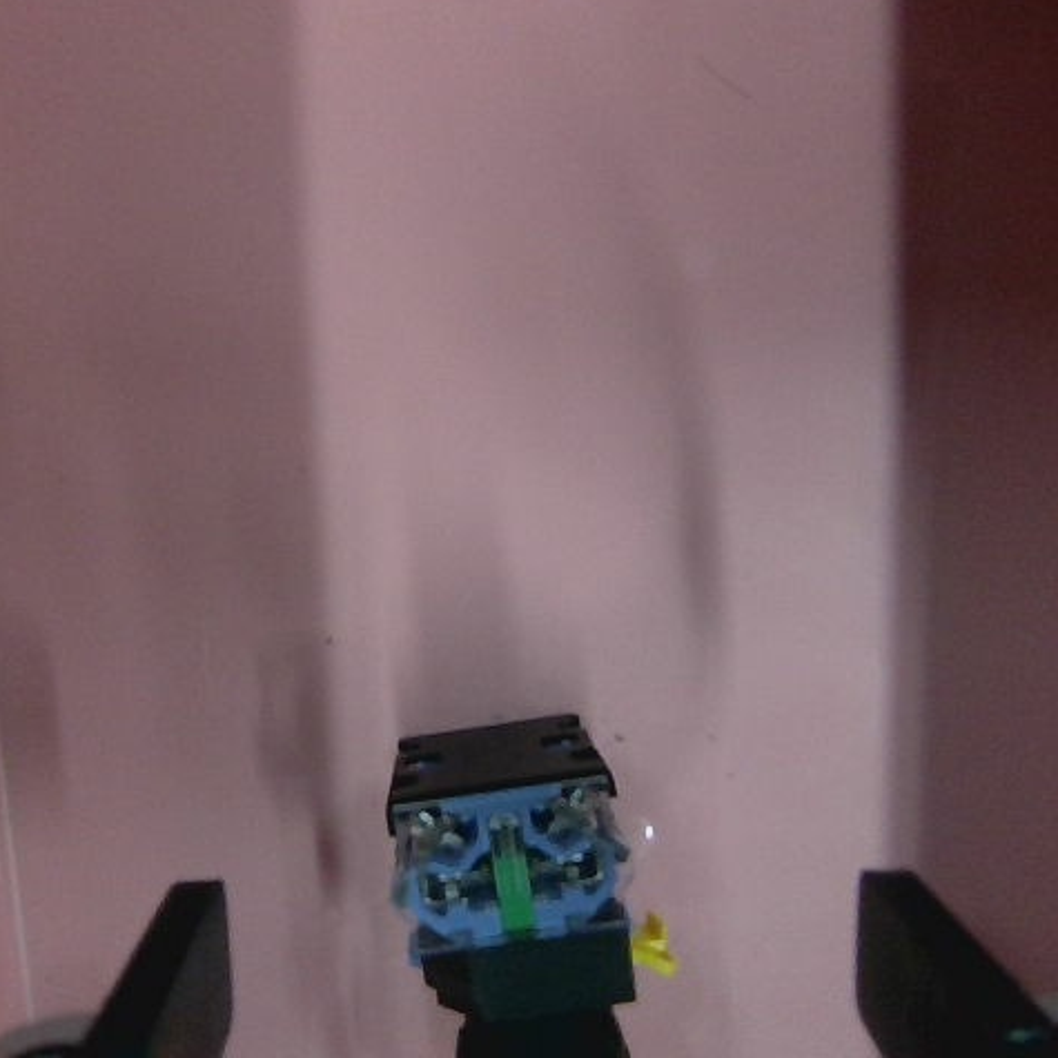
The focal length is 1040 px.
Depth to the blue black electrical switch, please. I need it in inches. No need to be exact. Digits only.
6

